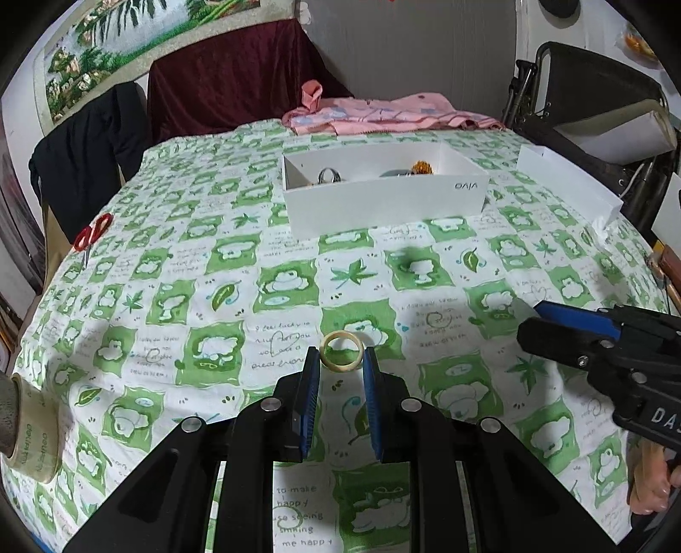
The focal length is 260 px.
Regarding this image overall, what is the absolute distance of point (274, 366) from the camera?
136mm

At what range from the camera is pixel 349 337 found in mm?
147

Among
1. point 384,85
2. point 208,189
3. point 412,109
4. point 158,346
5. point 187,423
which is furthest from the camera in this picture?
point 384,85

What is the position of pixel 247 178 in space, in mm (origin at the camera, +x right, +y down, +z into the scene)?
(-123, -144, 304)

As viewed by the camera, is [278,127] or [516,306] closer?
[516,306]

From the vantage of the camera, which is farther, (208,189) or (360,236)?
(208,189)

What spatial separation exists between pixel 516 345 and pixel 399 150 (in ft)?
0.756

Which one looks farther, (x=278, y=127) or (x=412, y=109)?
(x=412, y=109)

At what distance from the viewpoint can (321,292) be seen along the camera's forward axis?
17.1 cm

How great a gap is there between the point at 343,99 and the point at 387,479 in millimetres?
831

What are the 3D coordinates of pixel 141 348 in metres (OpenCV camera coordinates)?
(-0.143, 0.042, 0.143)

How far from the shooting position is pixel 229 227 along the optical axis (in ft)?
0.745

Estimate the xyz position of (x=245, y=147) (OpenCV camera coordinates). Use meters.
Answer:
(-0.175, -0.259, 0.404)

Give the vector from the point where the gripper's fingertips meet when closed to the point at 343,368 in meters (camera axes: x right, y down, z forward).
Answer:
(0.001, 0.007, 0.003)

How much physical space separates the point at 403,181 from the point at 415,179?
1.0cm

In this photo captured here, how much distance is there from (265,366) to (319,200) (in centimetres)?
12.4

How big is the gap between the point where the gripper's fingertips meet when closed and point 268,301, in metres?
0.067

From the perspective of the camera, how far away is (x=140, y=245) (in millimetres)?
226

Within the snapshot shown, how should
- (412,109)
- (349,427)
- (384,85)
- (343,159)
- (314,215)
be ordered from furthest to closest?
(384,85)
(412,109)
(343,159)
(314,215)
(349,427)

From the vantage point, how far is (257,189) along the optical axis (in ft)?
0.908

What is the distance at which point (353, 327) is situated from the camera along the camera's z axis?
0.500ft

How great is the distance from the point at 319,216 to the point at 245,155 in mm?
279

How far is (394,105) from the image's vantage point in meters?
0.637

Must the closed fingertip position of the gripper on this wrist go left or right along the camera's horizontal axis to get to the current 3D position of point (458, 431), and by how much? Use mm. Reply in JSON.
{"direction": "right", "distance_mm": 37}

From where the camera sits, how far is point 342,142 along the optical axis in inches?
14.82

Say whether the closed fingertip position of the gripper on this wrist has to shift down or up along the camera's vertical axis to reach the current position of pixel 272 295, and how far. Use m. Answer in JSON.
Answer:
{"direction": "up", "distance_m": 0.031}

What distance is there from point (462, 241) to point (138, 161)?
896 mm
